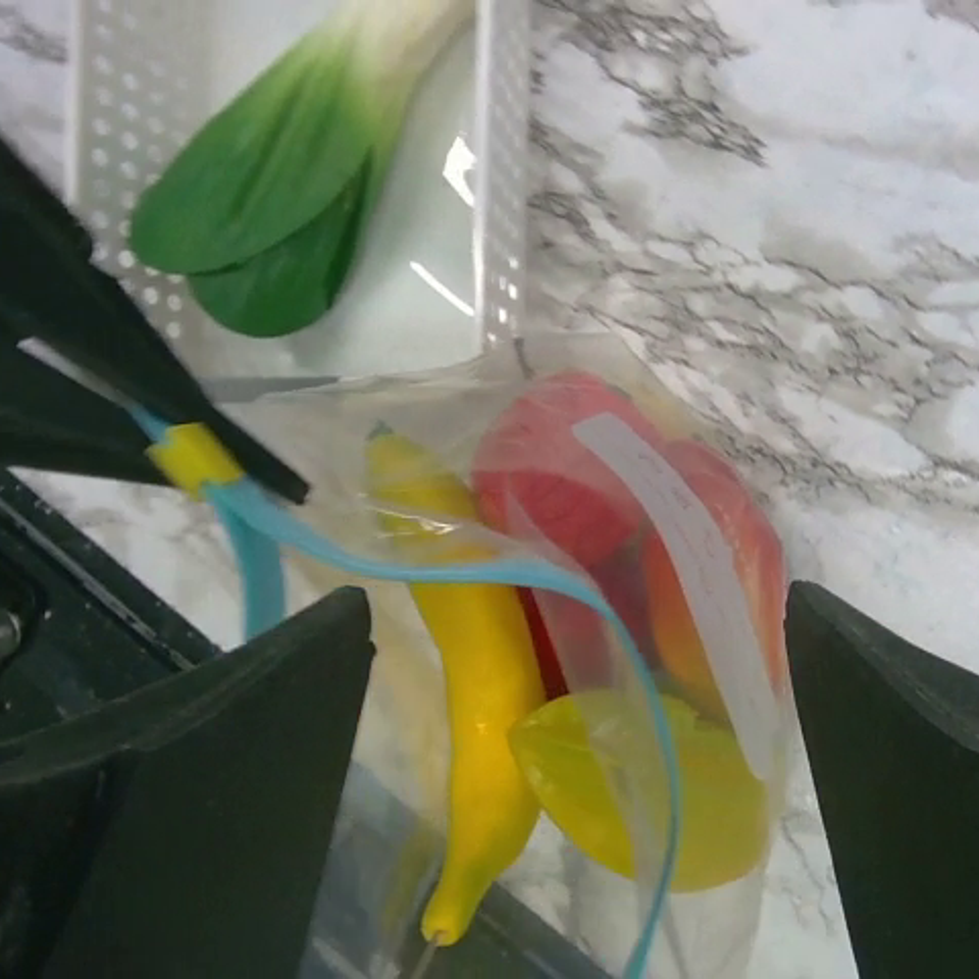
range to the tray near (x=153, y=66): 41.4 centimetres
the tray near (x=153, y=66) horizontal offset from tool tip: left: 23.1 centimetres
left/right shift for the food near (x=476, y=623): left: 4.2 centimetres
the food near (x=476, y=623) distance along gripper axis: 6.9 centimetres
